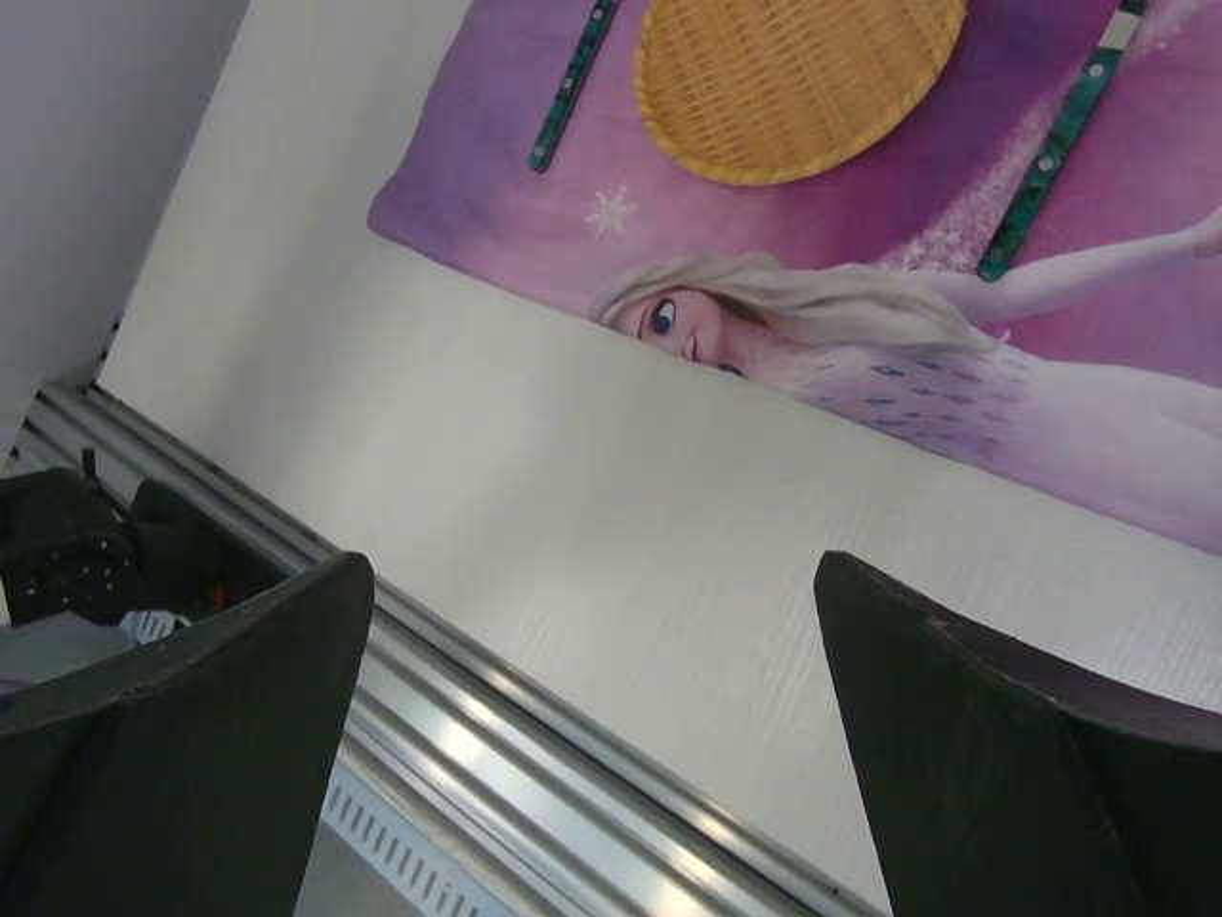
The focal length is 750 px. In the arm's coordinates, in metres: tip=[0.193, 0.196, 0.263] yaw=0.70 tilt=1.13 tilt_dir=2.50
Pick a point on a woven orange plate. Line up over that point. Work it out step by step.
Woven orange plate: pixel (757, 90)
Spot straight below the gripper: (815, 601)
Gap right in the image ≈ -0.012 m
Gap up in the image ≈ 0.279 m
Image right, in the arm's axes = (cos(yaw), sin(yaw)) = (cos(0.70), sin(0.70)) = (0.765, 0.644)
Image up, in the arm's axes = (-sin(yaw), cos(yaw)) = (-0.644, 0.765)
Move = gap right × image right + gap up × image up = -0.012 × (0.765, 0.644) + 0.279 × (-0.644, 0.765) = (-0.189, 0.206) m
New position = tip + move = (0.193, 0.196) + (-0.189, 0.206) = (0.004, 0.402) m
Length of the move = √((-0.189)² + 0.206²) = 0.280 m
Lined up already (within 0.02 m)? 0.280 ≥ 0.02, so no
